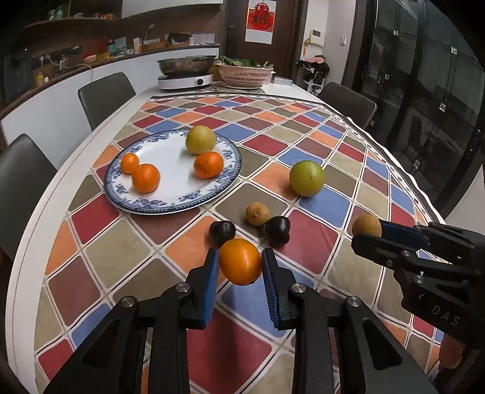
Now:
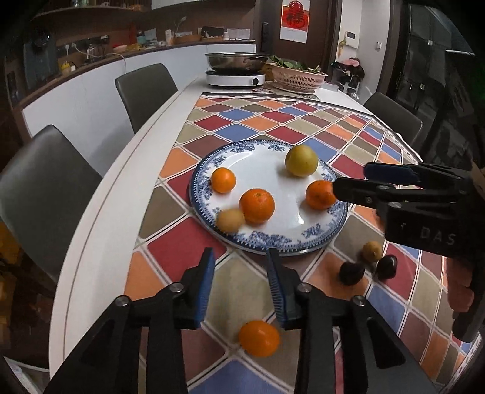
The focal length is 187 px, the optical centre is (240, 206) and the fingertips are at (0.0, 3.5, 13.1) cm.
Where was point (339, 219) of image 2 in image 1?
[222, 185]
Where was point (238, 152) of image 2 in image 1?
[153, 141]
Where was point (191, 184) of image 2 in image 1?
[108, 169]
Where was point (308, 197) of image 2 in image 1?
[194, 168]
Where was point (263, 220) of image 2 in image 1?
[148, 189]
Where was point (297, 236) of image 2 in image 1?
[174, 200]
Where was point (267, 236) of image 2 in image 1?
[147, 201]
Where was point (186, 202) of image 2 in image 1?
[104, 183]
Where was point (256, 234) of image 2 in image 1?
[139, 200]
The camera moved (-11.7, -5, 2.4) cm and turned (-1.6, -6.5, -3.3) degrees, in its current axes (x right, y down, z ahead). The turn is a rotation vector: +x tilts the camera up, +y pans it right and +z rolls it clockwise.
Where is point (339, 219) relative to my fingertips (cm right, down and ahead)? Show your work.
Same point in image 1: (222, 185)
Lens distortion: too large to triangulate
Depth by eye: about 20.9 cm
Right of the camera: about 12.3 cm
Down from the camera: about 1.7 cm
From the fingertips = (right, down, depth) - fingertips = (12.3, 1.7, 20.9) - (0.0, 3.5, 13.1) = (12.3, -1.8, 7.8) cm
Would closing now pinch that exact spot? no
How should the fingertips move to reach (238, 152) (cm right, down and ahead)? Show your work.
Same point in image 1: (153, 141)
Lens distortion: too large to triangulate
Depth by eye: about 29.9 cm
Right of the camera: about -0.4 cm
Down from the camera: about -8.9 cm
From the fingertips = (right, down, depth) - fingertips = (-0.4, -8.9, 29.9) - (0.0, 3.5, 13.1) = (-0.4, -12.4, 16.8) cm
Would closing now pinch that exact spot? no
